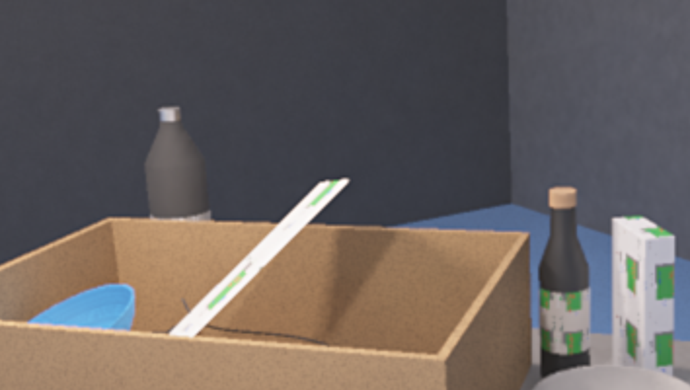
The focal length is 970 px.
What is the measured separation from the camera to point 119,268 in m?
1.402

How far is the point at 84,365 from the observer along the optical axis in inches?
37.79

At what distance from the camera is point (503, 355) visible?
1053 millimetres

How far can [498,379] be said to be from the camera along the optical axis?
1.026 metres

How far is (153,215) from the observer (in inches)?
57.14

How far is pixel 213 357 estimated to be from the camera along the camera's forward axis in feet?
2.966

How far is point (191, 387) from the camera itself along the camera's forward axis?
92.0 cm

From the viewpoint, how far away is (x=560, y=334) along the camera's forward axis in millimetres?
1139

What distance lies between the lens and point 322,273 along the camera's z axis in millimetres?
1288
